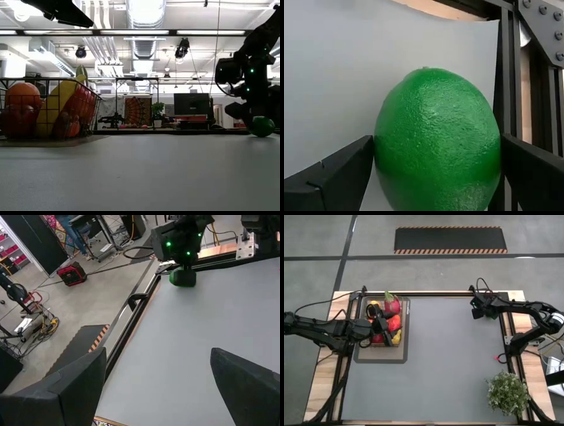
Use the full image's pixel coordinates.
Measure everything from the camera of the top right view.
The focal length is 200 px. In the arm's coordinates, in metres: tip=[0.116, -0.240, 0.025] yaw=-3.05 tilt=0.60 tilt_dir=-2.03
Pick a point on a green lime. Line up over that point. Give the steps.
Green lime: pixel (435, 147)
Where the gripper would land: (441, 144)
Error right in the picture ≈ -0.013 m
Error up in the picture ≈ 0.000 m
Picture right, in the arm's axes = (cos(yaw), sin(yaw)) = (cos(-3.05), sin(-3.05)) = (-0.996, -0.091)
Picture up, in the arm's axes = (-sin(yaw), cos(yaw)) = (0.091, -0.996)
Move = error right · picture right + error up · picture up = -0.013 · (-0.996, -0.091) + 0.000 · (0.091, -0.996) = (0.013, 0.001) m
New position = tip + move = (0.116, -0.240) + (0.013, 0.001) = (0.129, -0.239) m
Length of the move = √(0.013² + 0.001²) = 0.013 m
Already lined up (within 0.02 m)? 0.013 < 0.02, so yes
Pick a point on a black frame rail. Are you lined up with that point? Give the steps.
Black frame rail: pixel (536, 94)
Where the gripper would land: (441, 144)
Error right in the picture ≈ 0.131 m
Error up in the picture ≈ 0.049 m
Picture right, in the arm's axes = (cos(yaw), sin(yaw)) = (cos(-3.05), sin(-3.05)) = (-0.996, -0.091)
Picture up, in the arm's axes = (-sin(yaw), cos(yaw)) = (0.091, -0.996)
Move = error right · picture right + error up · picture up = 0.131 · (-0.996, -0.091) + 0.049 · (0.091, -0.996) = (-0.126, -0.061) m
New position = tip + move = (0.116, -0.240) + (-0.126, -0.061) = (-0.010, -0.301) m
Length of the move = √((-0.126)² + (-0.061)²) = 0.140 m
Lined up (within 0.02 m)? 0.140 ≥ 0.02, so no
